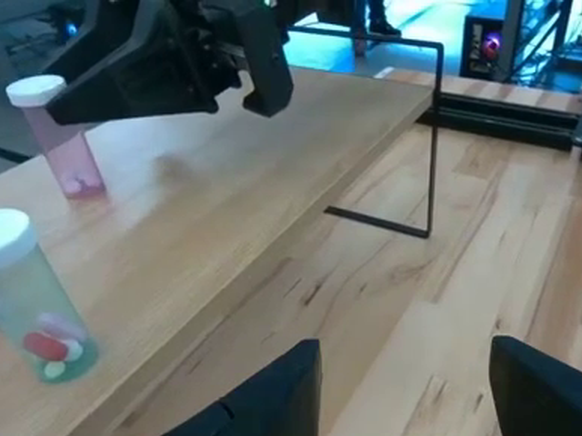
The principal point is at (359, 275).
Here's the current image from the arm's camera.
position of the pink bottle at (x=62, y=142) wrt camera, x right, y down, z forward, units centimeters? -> (-15.9, -7.1, 25.8)
